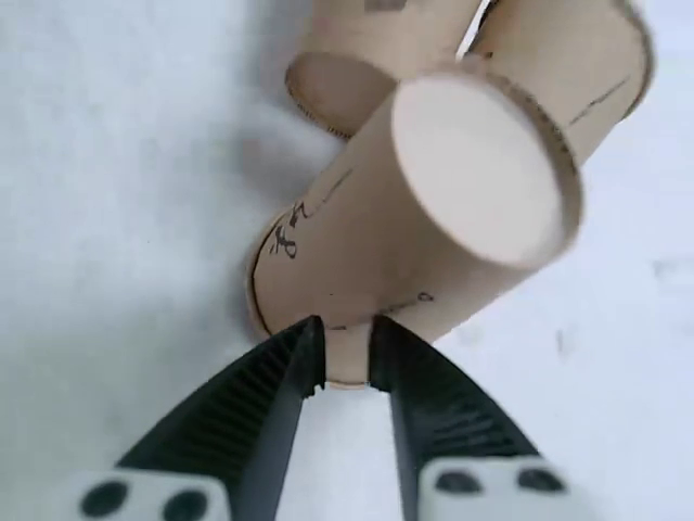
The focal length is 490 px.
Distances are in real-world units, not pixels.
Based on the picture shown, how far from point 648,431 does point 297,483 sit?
0.155 meters

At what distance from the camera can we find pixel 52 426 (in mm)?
144

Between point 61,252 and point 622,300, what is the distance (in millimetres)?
231

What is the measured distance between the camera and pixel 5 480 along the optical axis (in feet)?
0.453

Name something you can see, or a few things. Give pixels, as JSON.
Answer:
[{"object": "tipped cup", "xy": [434, 228]}]

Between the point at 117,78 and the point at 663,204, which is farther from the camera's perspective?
the point at 663,204

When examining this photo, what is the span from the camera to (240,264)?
17.5 centimetres

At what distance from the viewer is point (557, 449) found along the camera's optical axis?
19.6cm

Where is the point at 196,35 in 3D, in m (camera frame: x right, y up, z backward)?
(-0.063, 0.088, -0.193)

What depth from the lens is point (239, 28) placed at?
20.0cm

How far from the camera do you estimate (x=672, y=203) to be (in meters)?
0.258

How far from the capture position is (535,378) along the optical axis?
20.2 cm

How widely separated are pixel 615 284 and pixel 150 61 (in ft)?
0.725

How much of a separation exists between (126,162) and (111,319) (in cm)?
5.5

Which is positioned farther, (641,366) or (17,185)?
(641,366)

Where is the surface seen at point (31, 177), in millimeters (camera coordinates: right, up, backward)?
(-106, 27, -160)

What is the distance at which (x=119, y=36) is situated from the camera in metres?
0.182
